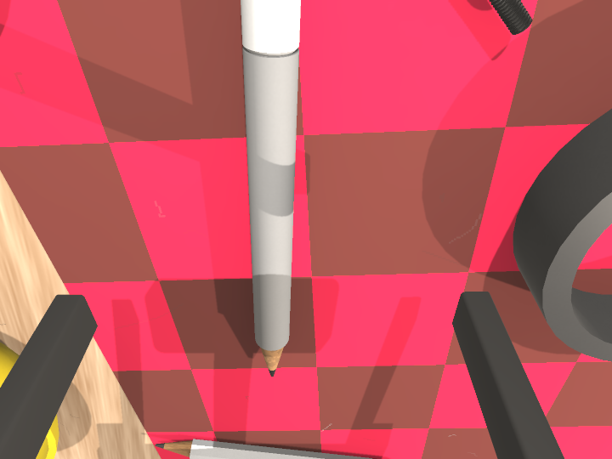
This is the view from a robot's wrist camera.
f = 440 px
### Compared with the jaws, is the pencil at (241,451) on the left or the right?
Left

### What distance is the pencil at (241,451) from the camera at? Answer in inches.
9.0 inches

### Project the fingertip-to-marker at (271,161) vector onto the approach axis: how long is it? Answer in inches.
0.8 inches

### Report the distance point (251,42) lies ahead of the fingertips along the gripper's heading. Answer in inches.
0.8 inches

